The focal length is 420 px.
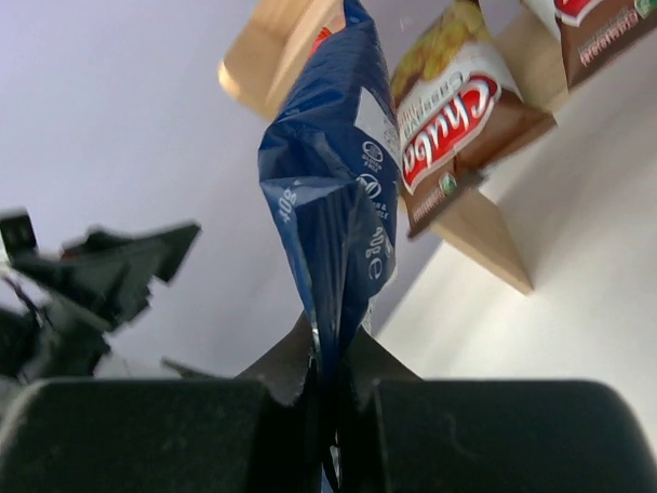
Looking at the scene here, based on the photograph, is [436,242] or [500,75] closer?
[500,75]

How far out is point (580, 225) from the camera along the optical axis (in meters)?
0.560

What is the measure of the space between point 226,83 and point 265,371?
380mm

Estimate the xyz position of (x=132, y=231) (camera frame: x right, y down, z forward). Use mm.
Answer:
(-325, -24, 703)

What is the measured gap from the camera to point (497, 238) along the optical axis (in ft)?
2.008

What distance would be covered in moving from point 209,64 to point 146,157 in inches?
6.94

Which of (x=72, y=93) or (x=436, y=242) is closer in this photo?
(x=72, y=93)

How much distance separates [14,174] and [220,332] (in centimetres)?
41.3

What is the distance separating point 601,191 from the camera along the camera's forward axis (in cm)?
56.0

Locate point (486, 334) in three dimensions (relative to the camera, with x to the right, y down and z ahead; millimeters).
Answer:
(228, 127, 604)

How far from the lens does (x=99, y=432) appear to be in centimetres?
3.1

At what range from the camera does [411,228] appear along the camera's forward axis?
45.2 centimetres

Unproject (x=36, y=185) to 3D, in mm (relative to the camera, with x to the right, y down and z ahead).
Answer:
(-446, -93, 645)

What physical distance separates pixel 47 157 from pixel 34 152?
0.017m

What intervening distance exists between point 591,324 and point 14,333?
604 mm

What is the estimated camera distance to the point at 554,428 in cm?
3.1

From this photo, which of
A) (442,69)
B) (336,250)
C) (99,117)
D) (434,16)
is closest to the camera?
(336,250)

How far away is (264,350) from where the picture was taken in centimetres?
83.1

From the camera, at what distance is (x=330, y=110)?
0.120 m

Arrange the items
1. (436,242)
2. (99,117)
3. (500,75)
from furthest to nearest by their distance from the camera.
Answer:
(436,242) → (99,117) → (500,75)

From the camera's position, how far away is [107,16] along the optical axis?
61.0 cm
